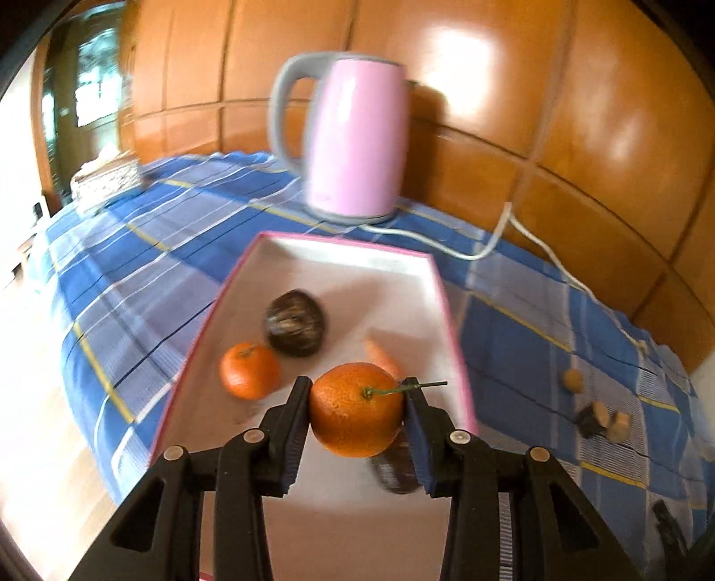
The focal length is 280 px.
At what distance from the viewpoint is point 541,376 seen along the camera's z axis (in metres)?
0.24

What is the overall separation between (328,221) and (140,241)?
0.934 feet

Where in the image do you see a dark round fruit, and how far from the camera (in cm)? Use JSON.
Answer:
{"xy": [295, 323], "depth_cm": 18.6}

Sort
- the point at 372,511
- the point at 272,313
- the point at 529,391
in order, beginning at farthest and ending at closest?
the point at 529,391
the point at 272,313
the point at 372,511

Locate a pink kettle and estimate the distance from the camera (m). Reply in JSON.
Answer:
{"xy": [358, 139], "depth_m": 0.293}

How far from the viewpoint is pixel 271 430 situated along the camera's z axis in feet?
0.26

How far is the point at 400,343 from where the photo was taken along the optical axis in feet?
0.76

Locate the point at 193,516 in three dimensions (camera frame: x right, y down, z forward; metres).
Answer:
(-0.044, 0.056, 0.050)

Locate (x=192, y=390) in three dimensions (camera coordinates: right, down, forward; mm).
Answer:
(-111, 54, 160)

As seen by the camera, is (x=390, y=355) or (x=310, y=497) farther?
(x=390, y=355)

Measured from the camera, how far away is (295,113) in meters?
0.49

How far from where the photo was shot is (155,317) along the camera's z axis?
21.0 centimetres

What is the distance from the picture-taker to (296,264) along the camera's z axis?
288 mm

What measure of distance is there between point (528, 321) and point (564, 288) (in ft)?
0.50

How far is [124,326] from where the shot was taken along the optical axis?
194 mm

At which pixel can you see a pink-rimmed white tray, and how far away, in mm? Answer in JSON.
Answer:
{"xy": [340, 264], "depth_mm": 297}

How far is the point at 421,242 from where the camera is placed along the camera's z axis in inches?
14.30

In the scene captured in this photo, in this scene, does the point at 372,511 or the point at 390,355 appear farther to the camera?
the point at 390,355

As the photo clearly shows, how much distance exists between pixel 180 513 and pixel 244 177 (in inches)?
22.83

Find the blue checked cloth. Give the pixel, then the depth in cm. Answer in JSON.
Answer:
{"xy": [179, 250], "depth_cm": 29.1}

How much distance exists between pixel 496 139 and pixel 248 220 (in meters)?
0.43
